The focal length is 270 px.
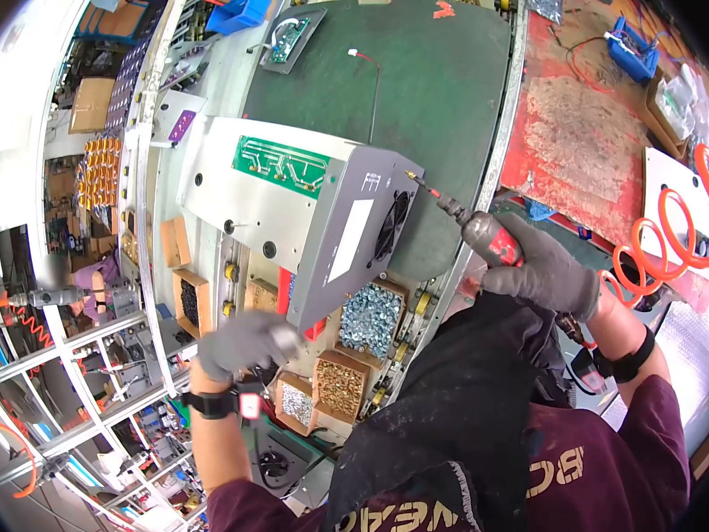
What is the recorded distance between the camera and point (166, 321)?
0.931 m

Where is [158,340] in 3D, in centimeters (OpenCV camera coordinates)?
(-58.5, 22.2, 63.7)

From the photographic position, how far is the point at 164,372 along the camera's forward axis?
2.249 feet

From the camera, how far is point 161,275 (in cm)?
102.3

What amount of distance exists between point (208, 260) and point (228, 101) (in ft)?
1.686

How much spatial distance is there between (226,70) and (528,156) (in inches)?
33.33

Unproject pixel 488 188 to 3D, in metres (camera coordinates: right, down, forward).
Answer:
(0.233, -0.135, 0.418)

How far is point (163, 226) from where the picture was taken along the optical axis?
0.861 meters

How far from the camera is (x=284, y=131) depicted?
0.355 metres

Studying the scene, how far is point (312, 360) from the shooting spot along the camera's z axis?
31.87 inches

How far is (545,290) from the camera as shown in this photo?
20.7cm

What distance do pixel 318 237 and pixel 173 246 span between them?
3.049 feet

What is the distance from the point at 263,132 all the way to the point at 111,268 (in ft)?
5.889

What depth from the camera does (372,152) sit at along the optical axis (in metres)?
0.224

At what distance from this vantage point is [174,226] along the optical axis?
83.0 centimetres

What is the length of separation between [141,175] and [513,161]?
2.408ft

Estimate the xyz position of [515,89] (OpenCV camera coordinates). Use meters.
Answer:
(0.290, -0.317, 0.348)

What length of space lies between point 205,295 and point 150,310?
9.76 inches
